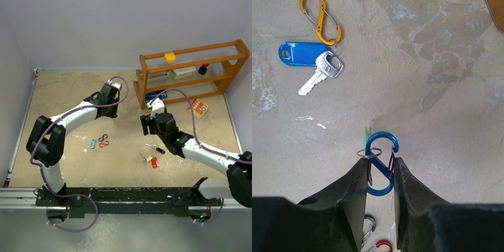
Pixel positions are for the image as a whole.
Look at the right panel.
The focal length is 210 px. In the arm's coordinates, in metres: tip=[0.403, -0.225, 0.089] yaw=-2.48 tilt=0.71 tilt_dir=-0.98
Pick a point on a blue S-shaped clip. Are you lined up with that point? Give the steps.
Blue S-shaped clip: at (382, 144)
Going straight down, the gripper lands at: (381, 162)
Error right in the picture ≈ 0.002 m
Error up in the picture ≈ -0.002 m
Picture right, in the arm's axes = (cos(yaw), sin(yaw)) = (cos(-2.48), sin(-2.48)) = (-0.789, -0.614)
Picture up, in the arm's axes = (-sin(yaw), cos(yaw)) = (0.614, -0.789)
Move = error right × picture right + error up × picture up = 0.002 × (-0.789, -0.614) + (-0.002) × (0.614, -0.789) = (-0.003, 0.000) m
Target = tip + move = (0.403, -0.225) + (-0.003, 0.000) = (0.400, -0.225) m
Length of the move = √((-0.003)² + 0.000²) = 0.003 m
Lined up (within 0.02 m)? 0.003 < 0.02, so yes
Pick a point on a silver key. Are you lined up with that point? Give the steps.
Silver key: at (322, 73)
Going straight down, the gripper lands at: (381, 162)
Error right in the picture ≈ -0.057 m
Error up in the picture ≈ 0.071 m
Picture right, in the arm's axes = (cos(yaw), sin(yaw)) = (cos(-2.48), sin(-2.48)) = (-0.789, -0.614)
Picture up, in the arm's axes = (-sin(yaw), cos(yaw)) = (0.614, -0.789)
Move = error right × picture right + error up × picture up = -0.057 × (-0.789, -0.614) + 0.071 × (0.614, -0.789) = (0.089, -0.021) m
Target = tip + move = (0.403, -0.225) + (0.089, -0.021) = (0.492, -0.246) m
Length of the move = √(0.089² + (-0.021)²) = 0.091 m
Lined up (within 0.02 m)? 0.091 ≥ 0.02, so no
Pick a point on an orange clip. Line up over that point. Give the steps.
Orange clip: at (320, 21)
Going straight down, the gripper lands at: (381, 162)
Error right in the picture ≈ -0.056 m
Error up in the picture ≈ 0.118 m
Picture right, in the arm's axes = (cos(yaw), sin(yaw)) = (cos(-2.48), sin(-2.48)) = (-0.789, -0.614)
Picture up, in the arm's axes = (-sin(yaw), cos(yaw)) = (0.614, -0.789)
Move = error right × picture right + error up × picture up = -0.056 × (-0.789, -0.614) + 0.118 × (0.614, -0.789) = (0.117, -0.059) m
Target = tip + move = (0.403, -0.225) + (0.117, -0.059) = (0.520, -0.284) m
Length of the move = √(0.117² + (-0.059)²) = 0.131 m
Lined up to begin with (within 0.02 m)? 0.131 ≥ 0.02, so no
